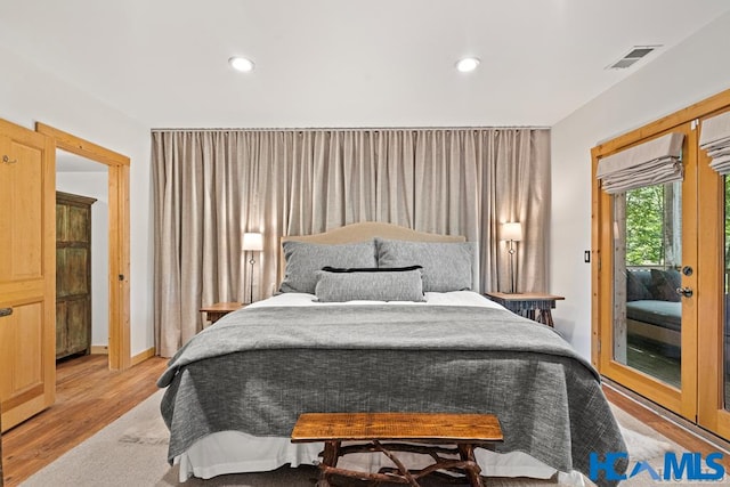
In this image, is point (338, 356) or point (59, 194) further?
point (59, 194)

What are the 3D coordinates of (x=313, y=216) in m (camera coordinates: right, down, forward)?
(-0.55, -0.29, 4.23)

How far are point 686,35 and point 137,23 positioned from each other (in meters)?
3.30

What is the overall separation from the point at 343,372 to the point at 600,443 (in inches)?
45.0

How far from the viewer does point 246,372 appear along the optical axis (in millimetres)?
1874

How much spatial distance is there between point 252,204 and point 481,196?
8.02 ft

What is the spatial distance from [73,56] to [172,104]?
2.90 feet

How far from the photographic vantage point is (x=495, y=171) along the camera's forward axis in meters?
4.28

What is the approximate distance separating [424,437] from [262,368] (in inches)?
31.9

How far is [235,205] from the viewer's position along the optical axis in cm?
429

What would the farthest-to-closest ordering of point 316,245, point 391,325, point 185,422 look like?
point 316,245 → point 391,325 → point 185,422

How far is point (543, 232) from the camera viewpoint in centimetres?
426

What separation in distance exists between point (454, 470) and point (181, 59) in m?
2.94

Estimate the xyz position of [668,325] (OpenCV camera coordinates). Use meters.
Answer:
(2.12, 0.57, 2.80)

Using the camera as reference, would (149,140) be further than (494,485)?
Yes

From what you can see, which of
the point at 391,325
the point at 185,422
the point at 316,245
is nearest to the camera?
the point at 185,422

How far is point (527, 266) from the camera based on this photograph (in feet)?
14.0

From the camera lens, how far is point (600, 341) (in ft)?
11.2

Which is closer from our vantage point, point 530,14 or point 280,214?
point 530,14

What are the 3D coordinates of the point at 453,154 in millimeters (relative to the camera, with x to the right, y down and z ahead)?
(933, -939, 4242)

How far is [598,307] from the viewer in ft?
11.3

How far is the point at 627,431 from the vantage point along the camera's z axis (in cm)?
239

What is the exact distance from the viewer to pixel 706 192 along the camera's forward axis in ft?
7.97
